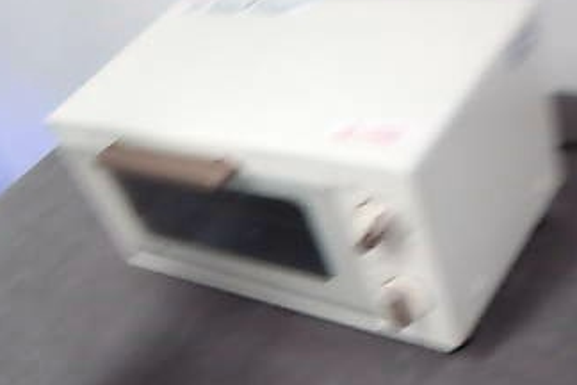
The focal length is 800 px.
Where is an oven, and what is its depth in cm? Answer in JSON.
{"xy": [328, 147], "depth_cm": 52.6}
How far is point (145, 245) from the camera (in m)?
0.782
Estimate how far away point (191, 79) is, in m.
0.656
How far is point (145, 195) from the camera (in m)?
0.715
